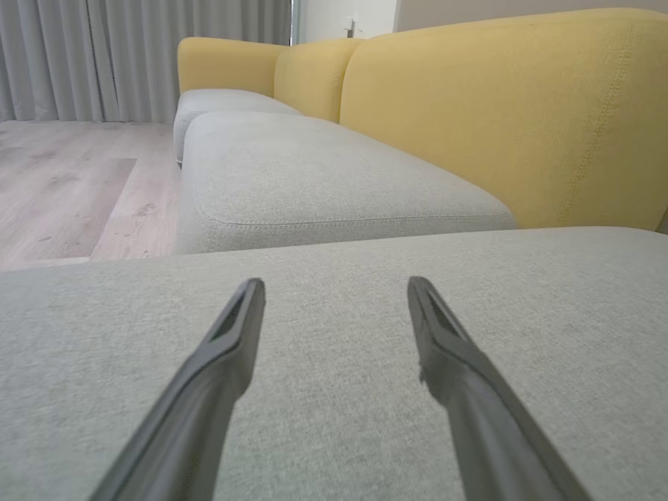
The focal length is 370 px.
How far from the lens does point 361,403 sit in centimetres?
15.8

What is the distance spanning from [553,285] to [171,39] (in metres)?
3.528

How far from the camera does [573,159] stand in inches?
23.94

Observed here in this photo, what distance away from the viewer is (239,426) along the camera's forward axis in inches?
5.62

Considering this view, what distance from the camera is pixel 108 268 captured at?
10.33 inches

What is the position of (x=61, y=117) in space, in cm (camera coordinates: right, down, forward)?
(-218.4, -107.0, 288.0)

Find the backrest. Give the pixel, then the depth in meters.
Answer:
(528, 109), 0.669 meters

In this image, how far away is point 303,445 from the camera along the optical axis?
5.43 inches

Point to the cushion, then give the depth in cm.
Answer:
(44, 363), 16.5 cm

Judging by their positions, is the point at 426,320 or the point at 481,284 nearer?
the point at 426,320

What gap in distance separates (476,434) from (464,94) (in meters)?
0.898

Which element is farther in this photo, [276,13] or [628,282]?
[276,13]

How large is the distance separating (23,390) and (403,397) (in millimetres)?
165

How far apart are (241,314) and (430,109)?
97.8 centimetres

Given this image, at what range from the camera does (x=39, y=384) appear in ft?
0.504

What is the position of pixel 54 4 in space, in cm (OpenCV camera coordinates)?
(-205.6, -181.6, 260.4)

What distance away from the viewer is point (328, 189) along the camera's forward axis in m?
0.560

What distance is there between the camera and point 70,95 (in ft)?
9.365
